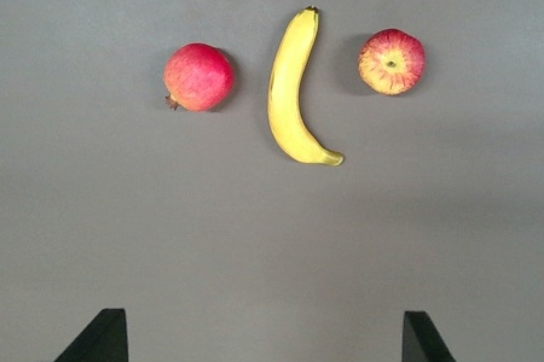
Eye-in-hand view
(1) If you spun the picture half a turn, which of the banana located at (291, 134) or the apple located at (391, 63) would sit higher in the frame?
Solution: the banana
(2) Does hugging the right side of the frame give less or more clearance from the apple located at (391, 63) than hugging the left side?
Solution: less
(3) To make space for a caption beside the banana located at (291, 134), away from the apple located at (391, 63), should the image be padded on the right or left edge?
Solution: left
